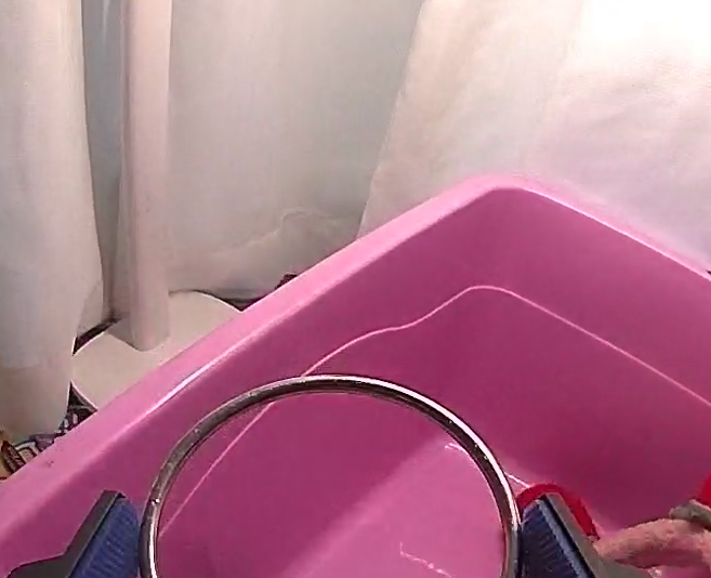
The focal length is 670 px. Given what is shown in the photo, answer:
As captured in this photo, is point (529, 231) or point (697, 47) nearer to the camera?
point (697, 47)

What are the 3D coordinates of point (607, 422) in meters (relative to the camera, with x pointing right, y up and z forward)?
(0.150, -0.077, 0.368)

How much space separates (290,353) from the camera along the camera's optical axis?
257 mm

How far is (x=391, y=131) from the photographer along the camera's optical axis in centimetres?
39.6

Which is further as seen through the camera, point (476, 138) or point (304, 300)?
point (476, 138)

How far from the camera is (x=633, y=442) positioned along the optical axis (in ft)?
1.183

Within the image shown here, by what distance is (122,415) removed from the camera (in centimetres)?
19.4

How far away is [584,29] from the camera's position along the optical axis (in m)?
0.307

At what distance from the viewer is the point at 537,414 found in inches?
15.56

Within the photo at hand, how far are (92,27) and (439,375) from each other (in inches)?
11.22

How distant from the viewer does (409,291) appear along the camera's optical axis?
12.82 inches

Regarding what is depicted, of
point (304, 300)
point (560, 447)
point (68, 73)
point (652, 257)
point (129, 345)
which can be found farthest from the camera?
point (129, 345)

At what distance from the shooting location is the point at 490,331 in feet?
1.286

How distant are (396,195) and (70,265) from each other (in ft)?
0.661

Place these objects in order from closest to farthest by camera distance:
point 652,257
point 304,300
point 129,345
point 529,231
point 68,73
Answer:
point 304,300 → point 68,73 → point 652,257 → point 529,231 → point 129,345

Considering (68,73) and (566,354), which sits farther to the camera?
(566,354)

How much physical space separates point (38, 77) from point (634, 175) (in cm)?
29.7

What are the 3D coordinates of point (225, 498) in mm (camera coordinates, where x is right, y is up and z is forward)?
(-52, -84, 256)

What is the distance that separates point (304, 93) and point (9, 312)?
23.7cm

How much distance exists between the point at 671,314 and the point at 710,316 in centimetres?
2.2

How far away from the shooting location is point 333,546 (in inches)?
14.39

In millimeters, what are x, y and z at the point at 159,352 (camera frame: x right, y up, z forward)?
(-139, -44, 456)

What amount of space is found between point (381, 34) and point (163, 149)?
0.161 meters
